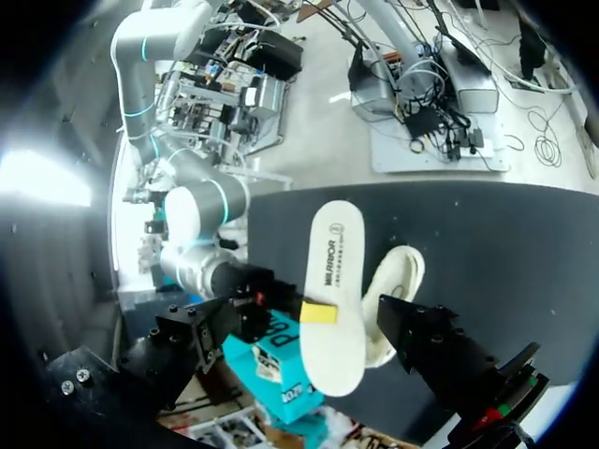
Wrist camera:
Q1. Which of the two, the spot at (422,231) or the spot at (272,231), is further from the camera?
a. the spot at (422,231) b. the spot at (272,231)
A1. b.

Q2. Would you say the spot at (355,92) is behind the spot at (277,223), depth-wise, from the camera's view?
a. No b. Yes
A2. b.

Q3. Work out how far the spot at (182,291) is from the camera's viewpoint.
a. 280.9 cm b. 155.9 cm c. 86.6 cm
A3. b.

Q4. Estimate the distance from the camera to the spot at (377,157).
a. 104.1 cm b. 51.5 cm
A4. a.

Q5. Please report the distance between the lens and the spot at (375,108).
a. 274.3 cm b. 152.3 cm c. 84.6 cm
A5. c.

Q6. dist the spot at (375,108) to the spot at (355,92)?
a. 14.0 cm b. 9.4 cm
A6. a.

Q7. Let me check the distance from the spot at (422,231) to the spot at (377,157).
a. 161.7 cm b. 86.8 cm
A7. b.

